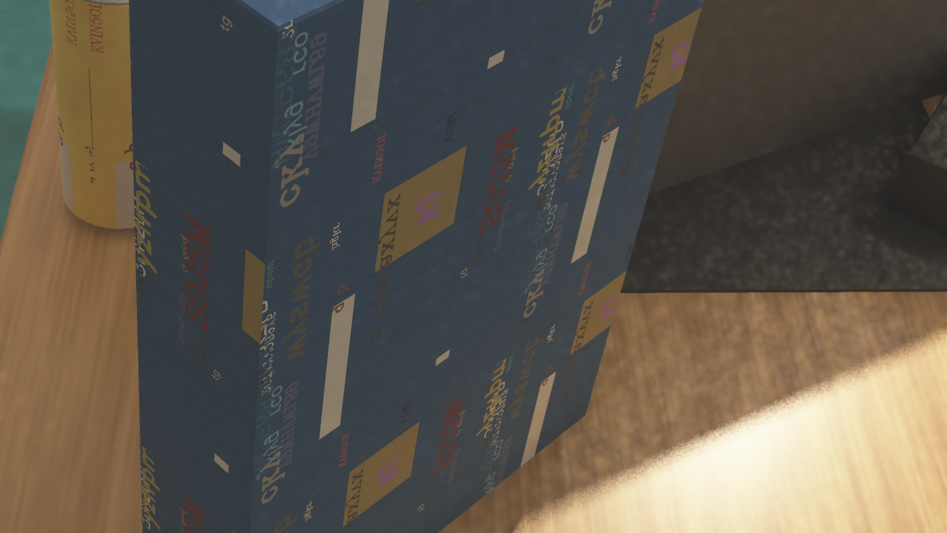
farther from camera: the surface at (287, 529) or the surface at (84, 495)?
the surface at (84, 495)

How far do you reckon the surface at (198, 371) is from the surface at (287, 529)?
approx. 7.5 cm

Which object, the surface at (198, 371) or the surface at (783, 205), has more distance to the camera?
the surface at (783, 205)

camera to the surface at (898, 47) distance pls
approx. 81.7 cm

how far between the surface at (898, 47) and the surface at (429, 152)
approx. 46.1 cm

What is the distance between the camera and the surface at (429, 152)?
approx. 43.3 cm

